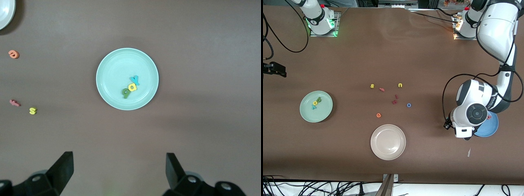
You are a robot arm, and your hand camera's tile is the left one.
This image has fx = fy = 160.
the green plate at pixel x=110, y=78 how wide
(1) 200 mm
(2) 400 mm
1

